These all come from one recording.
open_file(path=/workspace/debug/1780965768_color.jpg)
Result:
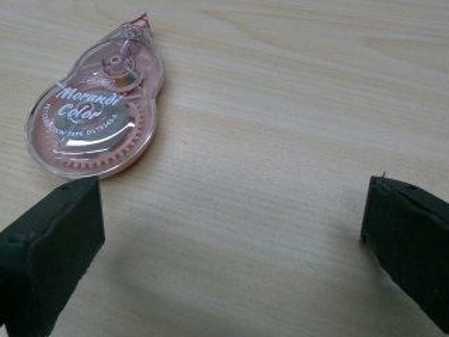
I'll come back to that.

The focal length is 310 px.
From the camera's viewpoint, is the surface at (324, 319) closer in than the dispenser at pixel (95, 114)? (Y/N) Y
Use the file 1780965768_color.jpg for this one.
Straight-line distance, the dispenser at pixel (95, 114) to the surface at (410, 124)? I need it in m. ~0.129 m
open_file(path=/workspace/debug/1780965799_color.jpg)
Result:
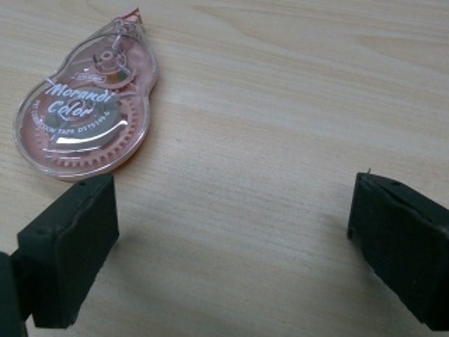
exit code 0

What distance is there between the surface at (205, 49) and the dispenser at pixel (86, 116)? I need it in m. ~0.071 m
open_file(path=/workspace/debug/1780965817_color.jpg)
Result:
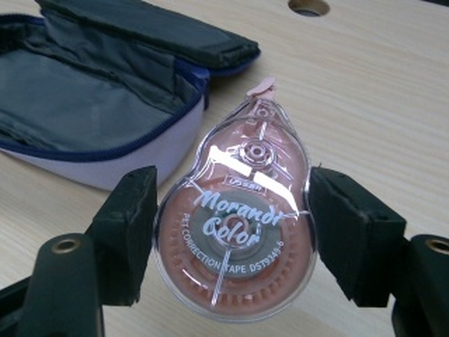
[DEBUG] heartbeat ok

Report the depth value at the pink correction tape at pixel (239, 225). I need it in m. ~0.080 m
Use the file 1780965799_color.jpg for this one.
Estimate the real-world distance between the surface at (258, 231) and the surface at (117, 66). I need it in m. ~0.091 m
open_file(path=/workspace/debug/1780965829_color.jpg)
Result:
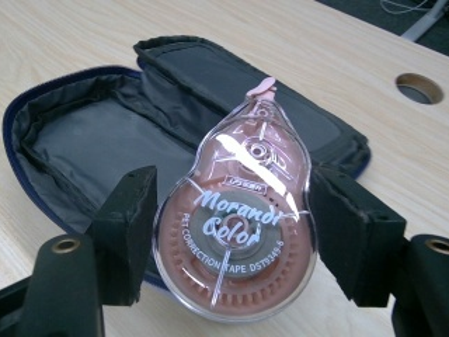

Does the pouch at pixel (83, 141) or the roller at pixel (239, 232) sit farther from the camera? the pouch
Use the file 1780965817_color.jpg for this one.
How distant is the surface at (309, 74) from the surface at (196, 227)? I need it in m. ~0.255 m
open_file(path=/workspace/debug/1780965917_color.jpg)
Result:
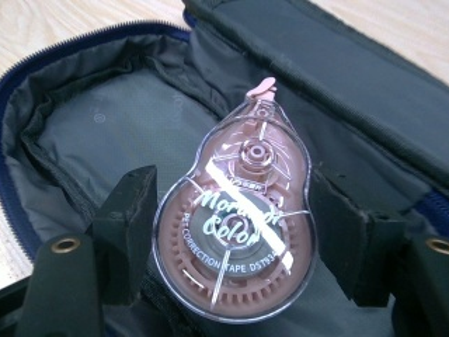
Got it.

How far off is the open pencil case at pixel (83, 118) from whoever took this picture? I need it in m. ~0.173 m
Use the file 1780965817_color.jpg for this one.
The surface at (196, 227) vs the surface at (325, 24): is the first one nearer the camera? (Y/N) Y
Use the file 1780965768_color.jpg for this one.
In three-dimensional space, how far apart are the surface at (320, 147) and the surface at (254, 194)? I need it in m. ~0.035 m
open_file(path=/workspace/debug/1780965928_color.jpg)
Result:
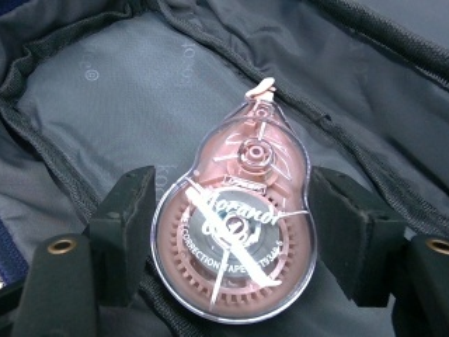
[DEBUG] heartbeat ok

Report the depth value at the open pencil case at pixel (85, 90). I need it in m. ~0.137 m
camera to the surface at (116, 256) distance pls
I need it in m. ~0.066 m
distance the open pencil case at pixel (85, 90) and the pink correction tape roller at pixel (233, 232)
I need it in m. ~0.103 m
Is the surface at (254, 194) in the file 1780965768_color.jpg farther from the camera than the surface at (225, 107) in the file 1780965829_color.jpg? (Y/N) N
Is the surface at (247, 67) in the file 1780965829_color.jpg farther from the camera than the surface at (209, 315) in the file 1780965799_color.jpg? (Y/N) Y
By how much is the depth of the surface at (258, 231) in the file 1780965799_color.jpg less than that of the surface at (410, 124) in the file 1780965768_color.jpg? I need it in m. 0.025 m
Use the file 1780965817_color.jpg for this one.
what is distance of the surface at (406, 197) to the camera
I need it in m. ~0.225 m
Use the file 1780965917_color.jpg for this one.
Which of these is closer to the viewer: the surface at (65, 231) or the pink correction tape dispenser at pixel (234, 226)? the pink correction tape dispenser at pixel (234, 226)
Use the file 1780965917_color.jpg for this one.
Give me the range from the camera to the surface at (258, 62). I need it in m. ~0.165 m
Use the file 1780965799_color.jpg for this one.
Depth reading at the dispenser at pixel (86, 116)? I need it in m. ~0.113 m
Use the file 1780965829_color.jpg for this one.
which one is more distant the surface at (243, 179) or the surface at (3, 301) the surface at (243, 179)
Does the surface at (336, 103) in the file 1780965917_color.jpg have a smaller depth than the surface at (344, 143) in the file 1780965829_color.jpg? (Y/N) Y
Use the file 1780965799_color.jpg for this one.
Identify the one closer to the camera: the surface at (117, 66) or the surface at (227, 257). the surface at (227, 257)
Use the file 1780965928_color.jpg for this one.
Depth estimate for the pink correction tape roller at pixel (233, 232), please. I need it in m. ~0.080 m
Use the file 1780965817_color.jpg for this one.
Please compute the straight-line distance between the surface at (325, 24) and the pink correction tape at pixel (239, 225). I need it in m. ~0.341 m
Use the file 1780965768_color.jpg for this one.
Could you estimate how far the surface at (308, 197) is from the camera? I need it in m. ~0.115 m
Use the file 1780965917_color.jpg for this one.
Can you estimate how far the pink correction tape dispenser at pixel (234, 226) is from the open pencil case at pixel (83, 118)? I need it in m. ~0.134 m
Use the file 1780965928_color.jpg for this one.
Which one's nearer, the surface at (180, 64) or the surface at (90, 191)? the surface at (90, 191)
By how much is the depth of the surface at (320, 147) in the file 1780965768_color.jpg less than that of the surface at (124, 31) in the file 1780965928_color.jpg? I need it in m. 0.026 m
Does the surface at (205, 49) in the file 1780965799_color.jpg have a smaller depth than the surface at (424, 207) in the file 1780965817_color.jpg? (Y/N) Y
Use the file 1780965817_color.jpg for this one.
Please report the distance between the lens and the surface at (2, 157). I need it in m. ~0.219 m
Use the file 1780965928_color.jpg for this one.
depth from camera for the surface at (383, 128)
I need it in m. ~0.123 m
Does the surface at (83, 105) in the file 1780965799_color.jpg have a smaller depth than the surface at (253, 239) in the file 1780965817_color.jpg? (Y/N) N
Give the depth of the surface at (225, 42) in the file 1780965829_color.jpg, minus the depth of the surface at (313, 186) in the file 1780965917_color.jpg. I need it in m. 0.264 m
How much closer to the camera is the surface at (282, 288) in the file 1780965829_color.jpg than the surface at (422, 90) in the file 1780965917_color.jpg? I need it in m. 0.087 m
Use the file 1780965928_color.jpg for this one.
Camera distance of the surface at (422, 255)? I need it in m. ~0.063 m
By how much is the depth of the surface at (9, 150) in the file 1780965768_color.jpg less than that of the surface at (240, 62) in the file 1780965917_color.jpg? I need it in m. 0.048 m
